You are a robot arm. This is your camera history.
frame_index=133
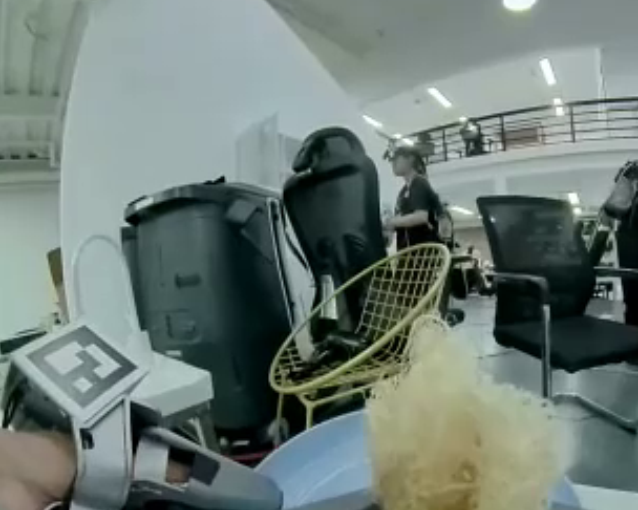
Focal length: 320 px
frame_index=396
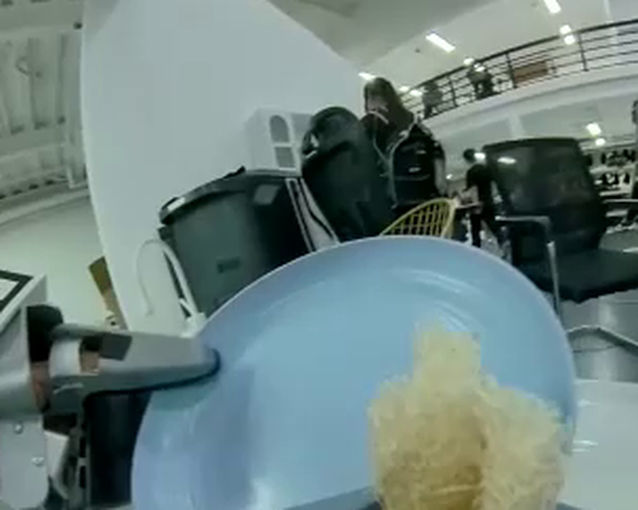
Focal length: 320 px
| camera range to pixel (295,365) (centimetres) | 21.9 |
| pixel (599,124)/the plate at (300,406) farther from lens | pixel (599,124) |
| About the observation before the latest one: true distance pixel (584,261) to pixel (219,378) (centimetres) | 145.5 |
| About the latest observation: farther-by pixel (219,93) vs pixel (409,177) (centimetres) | 106.0 |
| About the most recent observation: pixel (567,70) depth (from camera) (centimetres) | 381.7 |
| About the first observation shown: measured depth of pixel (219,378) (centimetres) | 111.8 |
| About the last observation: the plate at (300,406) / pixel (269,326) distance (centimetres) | 7.0 |
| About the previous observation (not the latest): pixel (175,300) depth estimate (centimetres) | 119.5 |
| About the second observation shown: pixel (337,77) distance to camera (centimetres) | 342.7 |
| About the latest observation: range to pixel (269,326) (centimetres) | 24.7 |
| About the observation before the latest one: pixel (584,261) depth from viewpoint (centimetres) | 95.2 |
